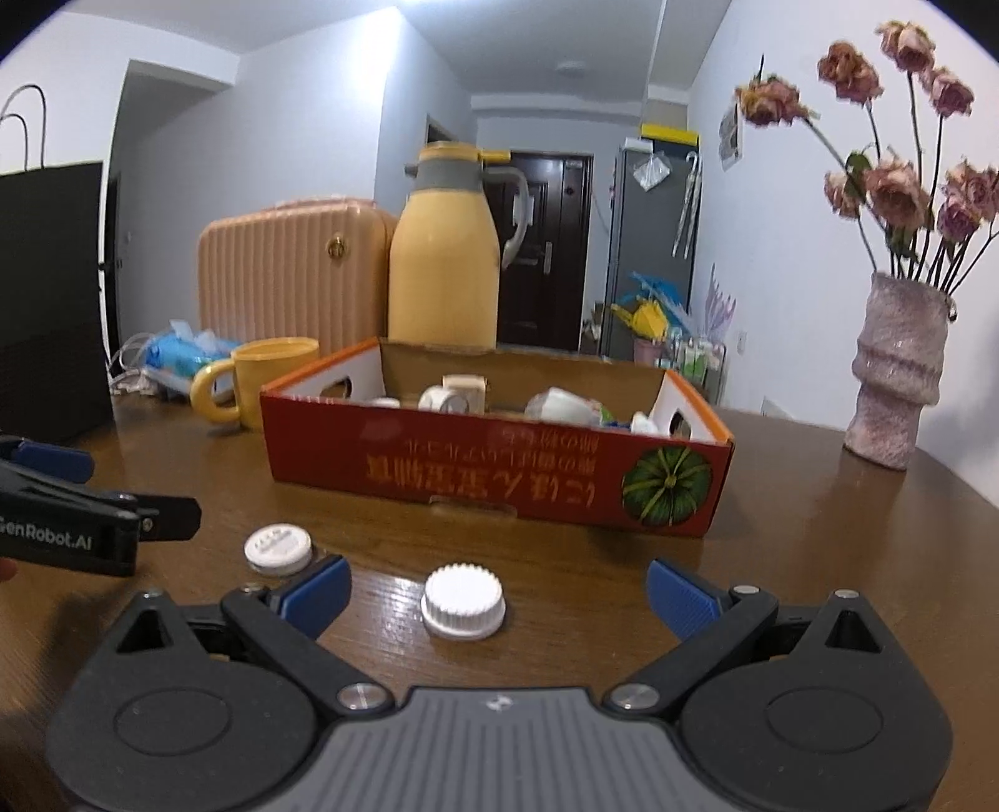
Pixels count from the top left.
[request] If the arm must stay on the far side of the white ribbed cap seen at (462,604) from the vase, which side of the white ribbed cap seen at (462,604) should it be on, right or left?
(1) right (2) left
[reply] 2
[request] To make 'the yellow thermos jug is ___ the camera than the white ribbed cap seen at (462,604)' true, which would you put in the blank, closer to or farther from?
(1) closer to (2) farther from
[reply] 2
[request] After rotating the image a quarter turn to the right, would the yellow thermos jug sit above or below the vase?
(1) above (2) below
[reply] 1
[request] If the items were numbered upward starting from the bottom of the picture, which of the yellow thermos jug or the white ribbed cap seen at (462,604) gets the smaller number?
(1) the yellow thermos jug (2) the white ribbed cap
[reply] 2
